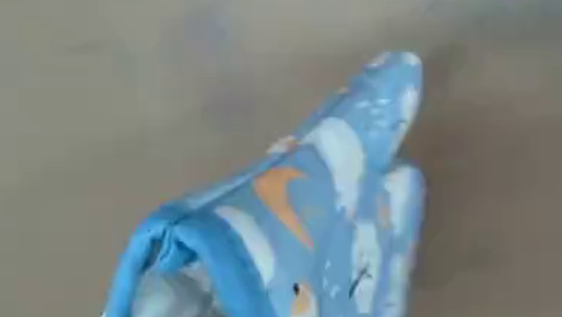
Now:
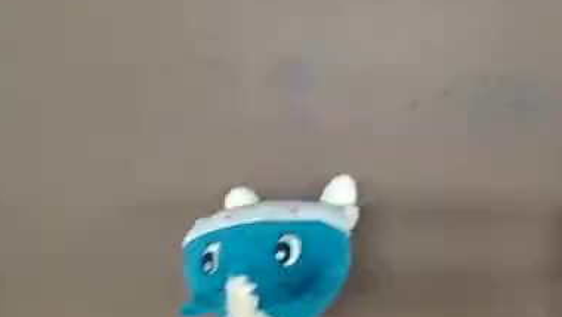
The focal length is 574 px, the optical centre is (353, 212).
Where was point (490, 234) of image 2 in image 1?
[541, 190]
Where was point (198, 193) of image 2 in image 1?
[130, 226]
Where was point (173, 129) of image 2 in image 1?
[67, 152]
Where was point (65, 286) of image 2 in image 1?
out of view
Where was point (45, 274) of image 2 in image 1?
out of view
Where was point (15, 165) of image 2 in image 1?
out of view
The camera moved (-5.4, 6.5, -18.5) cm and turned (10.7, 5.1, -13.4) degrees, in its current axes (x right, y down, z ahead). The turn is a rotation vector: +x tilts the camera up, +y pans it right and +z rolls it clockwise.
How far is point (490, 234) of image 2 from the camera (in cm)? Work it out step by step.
Match in image 1: (541, 190)
Lens distortion: small
With the camera's turn undone = (541, 190) rotated by (-10.7, -5.1, 13.4) degrees = (476, 334)
Parallax in y = 334 - 234 = 100 px
Pixels from centre = 334 - 212 = 122 px
Depth = (focal length * move down - pixels from centre * move ahead) / parallax = (574 * 6.5 - 122 * (-18.5)) / 100 = (3731 - (-2257)) / 100 = 5988 / 100 = 59.9 cm
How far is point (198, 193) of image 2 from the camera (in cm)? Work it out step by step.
Match in image 1: (130, 226)
Lens distortion: small
With the camera's turn undone = (130, 226) rotated by (-10.7, -5.1, 13.4) degrees = (56, 275)
Parallax in x = 56 - 198 = -142 px
Pixels from centre = 56 - 353 = -297 px
Depth = (focal length * move right - pixels from centre * move ahead) / parallax = (574 * (-5.4) - (-297) * (-18.5)) / (-142) = (-3099.6 - 5494.5) / (-142) = -8594.1 / (-142) = 60.5 cm
